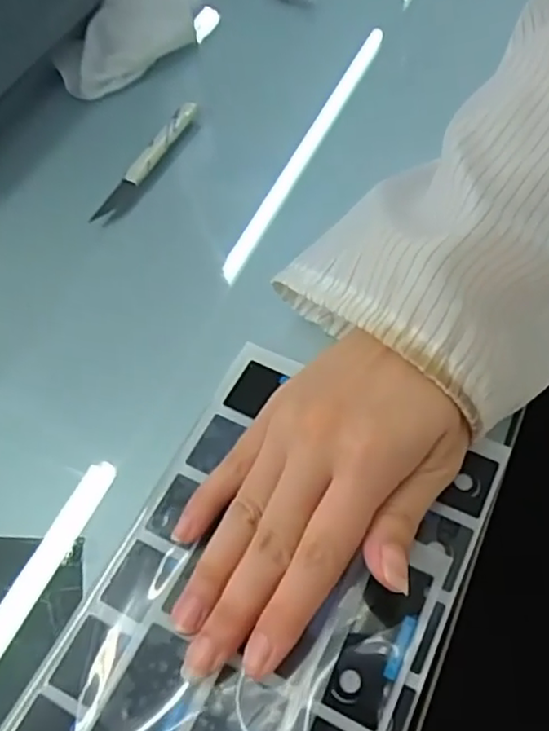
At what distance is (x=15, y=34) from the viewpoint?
1.400 feet

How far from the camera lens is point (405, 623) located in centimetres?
24.8

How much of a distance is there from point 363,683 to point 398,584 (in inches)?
1.84

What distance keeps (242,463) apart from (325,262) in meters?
0.10

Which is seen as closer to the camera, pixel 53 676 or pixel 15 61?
pixel 53 676

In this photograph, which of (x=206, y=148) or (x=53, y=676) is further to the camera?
(x=206, y=148)

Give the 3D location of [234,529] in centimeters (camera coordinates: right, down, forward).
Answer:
(-1.5, 6.3, 25.3)

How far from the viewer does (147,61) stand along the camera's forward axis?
45.5 cm

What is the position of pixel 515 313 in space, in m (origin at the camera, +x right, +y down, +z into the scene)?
(0.099, -0.022, 0.266)

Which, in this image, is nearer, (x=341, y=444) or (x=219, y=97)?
(x=341, y=444)

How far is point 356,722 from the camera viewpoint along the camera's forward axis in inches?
9.19

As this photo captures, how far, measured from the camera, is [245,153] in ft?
3.99

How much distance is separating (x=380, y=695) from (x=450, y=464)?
0.09m

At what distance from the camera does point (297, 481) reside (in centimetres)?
24.5

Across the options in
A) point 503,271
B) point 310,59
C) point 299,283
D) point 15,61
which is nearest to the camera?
point 503,271

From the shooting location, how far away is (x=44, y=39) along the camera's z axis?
450 mm

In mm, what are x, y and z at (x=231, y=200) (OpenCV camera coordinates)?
(-90, -345, 1359)

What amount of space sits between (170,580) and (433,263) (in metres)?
0.17

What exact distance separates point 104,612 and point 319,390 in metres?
0.12

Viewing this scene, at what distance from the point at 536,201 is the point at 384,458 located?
0.429ft

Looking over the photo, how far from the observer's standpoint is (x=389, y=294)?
26.0cm

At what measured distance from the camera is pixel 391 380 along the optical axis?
252 millimetres

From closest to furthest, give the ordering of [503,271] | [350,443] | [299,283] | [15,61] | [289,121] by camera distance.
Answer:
[350,443] → [503,271] → [299,283] → [15,61] → [289,121]
